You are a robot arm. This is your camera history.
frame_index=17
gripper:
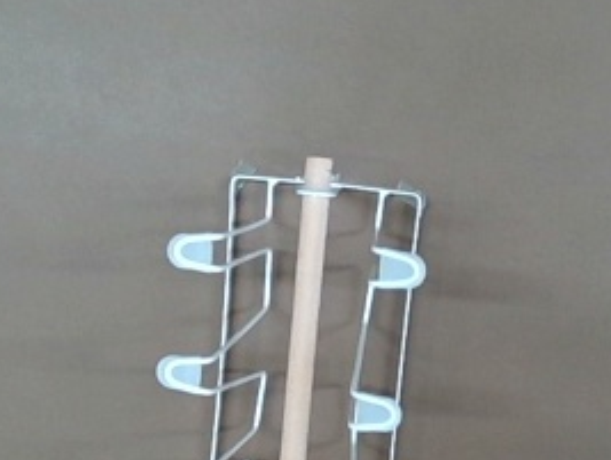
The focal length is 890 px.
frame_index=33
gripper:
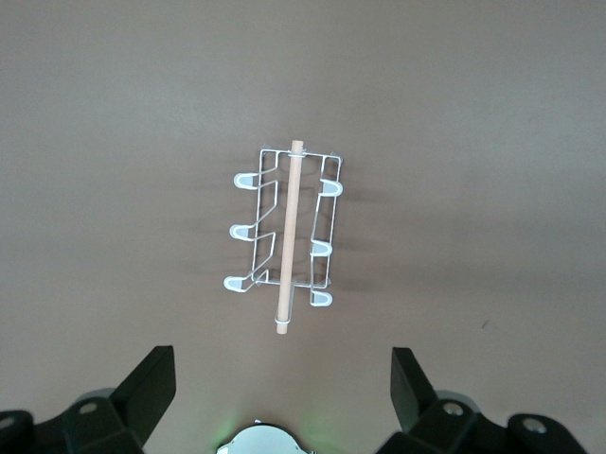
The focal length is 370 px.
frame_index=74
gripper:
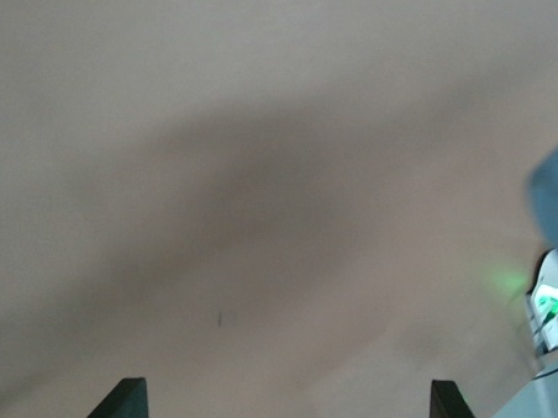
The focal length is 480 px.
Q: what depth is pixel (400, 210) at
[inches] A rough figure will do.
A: 30
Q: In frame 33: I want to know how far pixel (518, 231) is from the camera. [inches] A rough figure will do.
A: 25
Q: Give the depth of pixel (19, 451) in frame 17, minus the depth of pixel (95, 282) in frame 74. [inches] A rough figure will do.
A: 4
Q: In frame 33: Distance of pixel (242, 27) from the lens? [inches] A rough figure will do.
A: 23
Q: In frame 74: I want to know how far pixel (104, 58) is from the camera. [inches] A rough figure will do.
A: 21
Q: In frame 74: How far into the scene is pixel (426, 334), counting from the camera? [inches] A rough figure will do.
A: 32
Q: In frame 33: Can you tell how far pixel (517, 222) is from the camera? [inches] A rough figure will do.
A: 25
